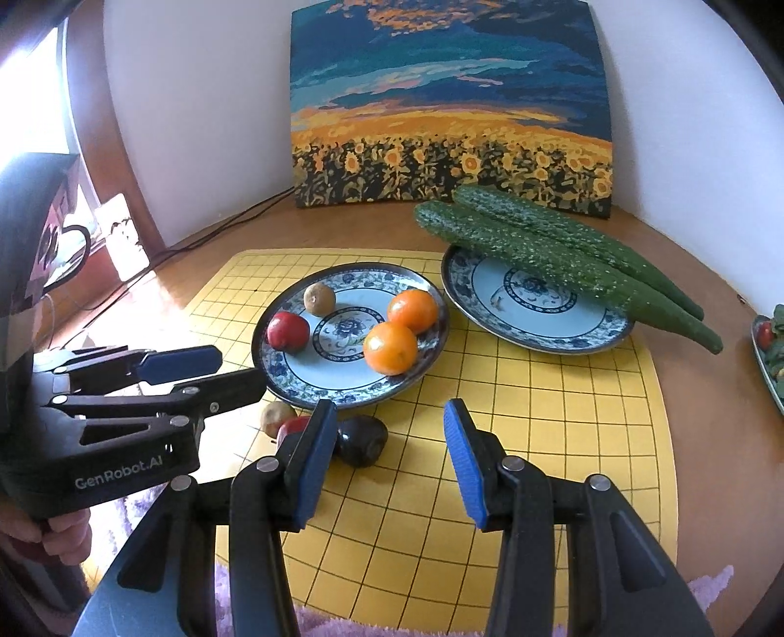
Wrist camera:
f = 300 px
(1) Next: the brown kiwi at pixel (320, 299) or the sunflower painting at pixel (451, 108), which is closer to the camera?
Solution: brown kiwi
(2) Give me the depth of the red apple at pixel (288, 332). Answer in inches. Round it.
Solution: 8
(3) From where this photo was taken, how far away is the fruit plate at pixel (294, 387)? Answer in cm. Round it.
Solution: 19
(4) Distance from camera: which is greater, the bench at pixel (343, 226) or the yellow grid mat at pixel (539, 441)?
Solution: bench
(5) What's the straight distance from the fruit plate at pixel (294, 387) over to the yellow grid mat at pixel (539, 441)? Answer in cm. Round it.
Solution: 16
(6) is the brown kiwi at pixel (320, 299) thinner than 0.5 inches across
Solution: Nope
